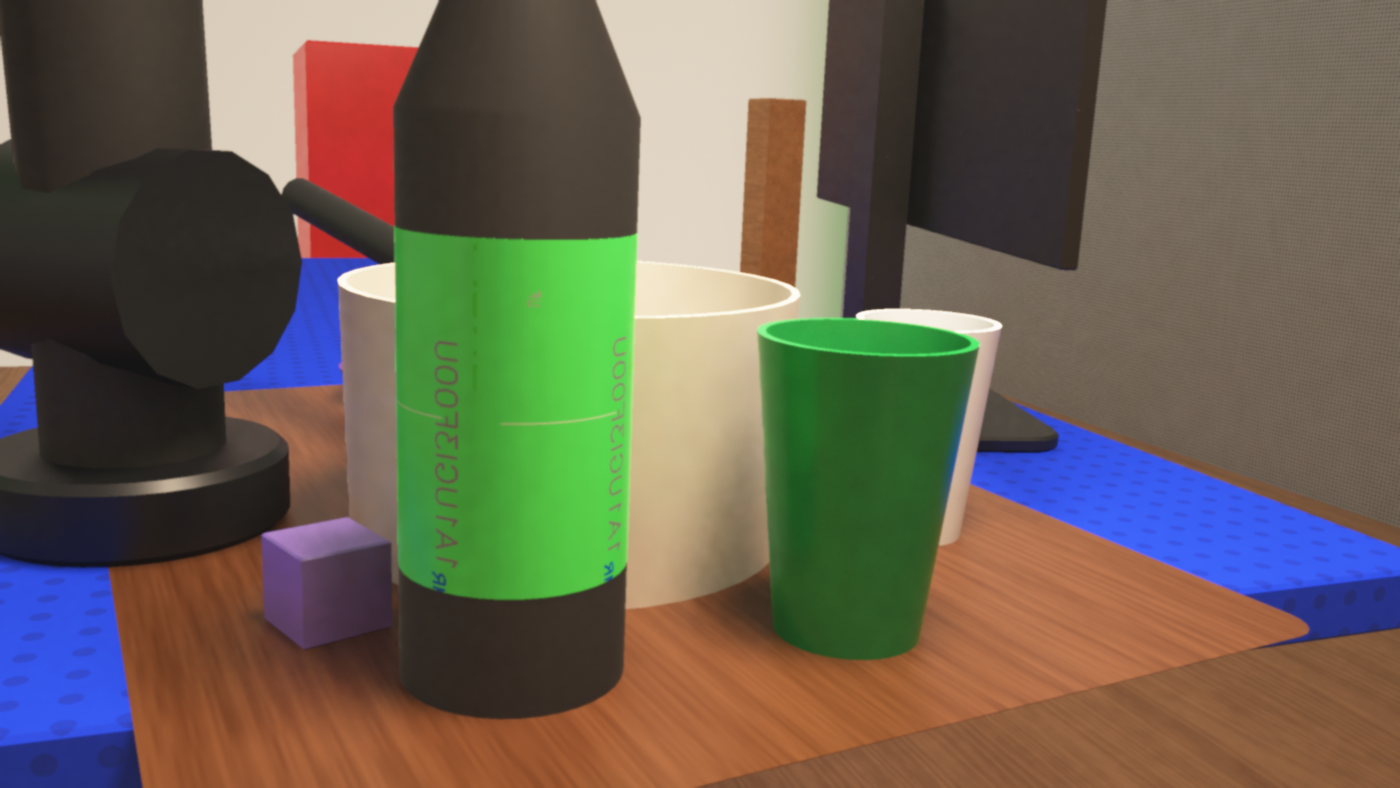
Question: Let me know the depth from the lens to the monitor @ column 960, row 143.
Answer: 67.5 centimetres

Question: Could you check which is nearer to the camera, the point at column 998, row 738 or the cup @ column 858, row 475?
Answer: The cup @ column 858, row 475

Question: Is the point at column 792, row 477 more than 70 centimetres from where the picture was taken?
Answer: No

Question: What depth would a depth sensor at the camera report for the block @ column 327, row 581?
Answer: 41.9 centimetres

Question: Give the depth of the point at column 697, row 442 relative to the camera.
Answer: 46.4 centimetres

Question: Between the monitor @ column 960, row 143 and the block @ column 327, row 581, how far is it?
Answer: 42.9 centimetres

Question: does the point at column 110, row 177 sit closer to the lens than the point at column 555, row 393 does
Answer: No

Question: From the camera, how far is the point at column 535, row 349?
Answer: 35.3 centimetres

